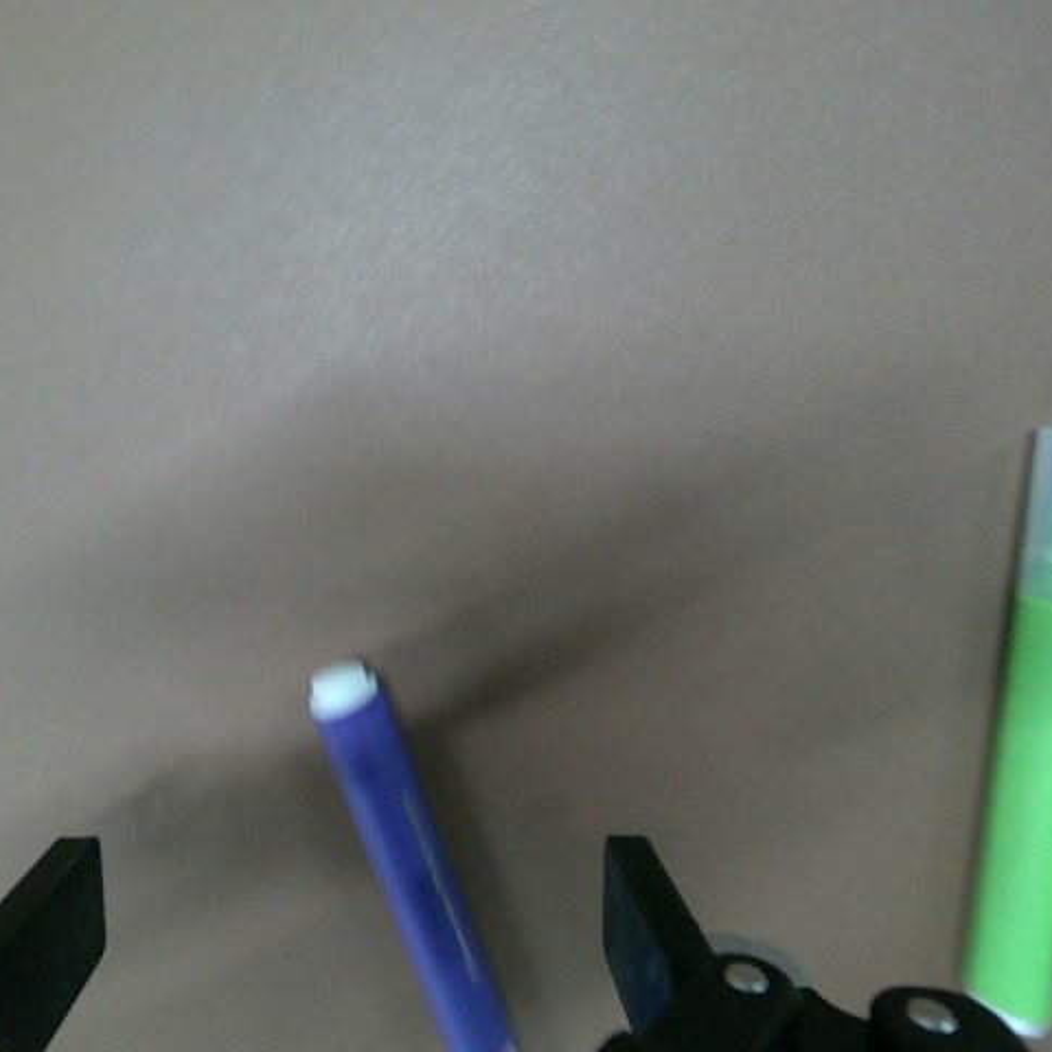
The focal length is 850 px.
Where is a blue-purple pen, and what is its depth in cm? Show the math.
Location: (406, 844)
Edge pixels: (376, 875), (444, 850)
Span in the image = √((444 − 376)² + (875 − 850)²) = 72 px
Physical span ≈ 1.5 cm
Distance = focal length × physical span ÷ span in the image = 850 × 1.5 ÷ 72 = 17.7 cm
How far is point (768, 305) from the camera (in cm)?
16.5
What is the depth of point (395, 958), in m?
0.192
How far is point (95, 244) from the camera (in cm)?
16.6
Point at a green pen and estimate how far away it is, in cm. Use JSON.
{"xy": [1042, 746], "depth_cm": 17.3}
